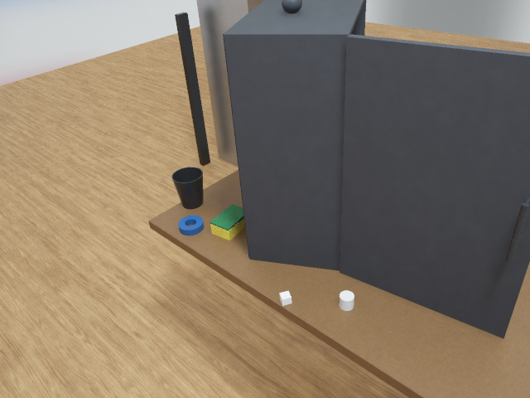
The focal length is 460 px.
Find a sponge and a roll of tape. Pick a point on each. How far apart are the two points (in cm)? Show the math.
Sponge: at (228, 222), depth ≈ 123.3 cm
Roll of tape: at (190, 229), depth ≈ 125.6 cm
Offset across the image ≈ 10.8 cm
Depth offset = 125.6 - 123.3 = 2.3 cm
Total distance = √(offset across the image² + depth offset²) = √(10.8² + 2.3²) = 11.0 cm
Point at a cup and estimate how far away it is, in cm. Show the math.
Pixel: (190, 189)
Opposite edges: (187, 167), (187, 208)
Apparent size = 208 - 167 = 41 px
Physical size ≈ 12.3 cm
Depth = focal length × physical size / apparent size = 460 × 12.3 / 41 = 138.0 cm
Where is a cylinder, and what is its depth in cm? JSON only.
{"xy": [346, 300], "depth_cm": 98.8}
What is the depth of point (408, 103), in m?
0.79
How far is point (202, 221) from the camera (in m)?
1.28
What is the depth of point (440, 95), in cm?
74.8
